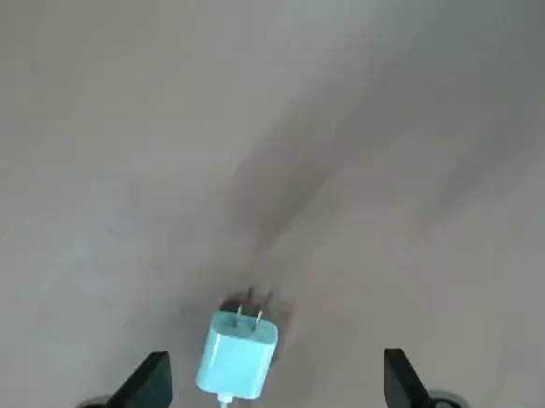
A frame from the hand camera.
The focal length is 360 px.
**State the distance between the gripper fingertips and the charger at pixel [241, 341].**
~6.8 centimetres.

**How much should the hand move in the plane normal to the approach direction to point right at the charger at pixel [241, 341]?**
2.7 centimetres to the left / 2.2 centimetres down.

